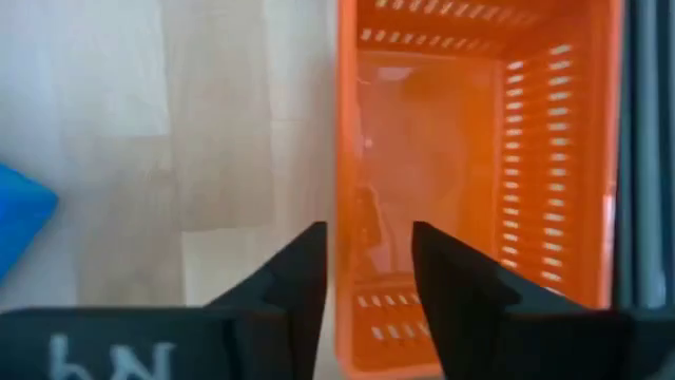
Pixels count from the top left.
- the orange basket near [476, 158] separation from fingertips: 4 inches
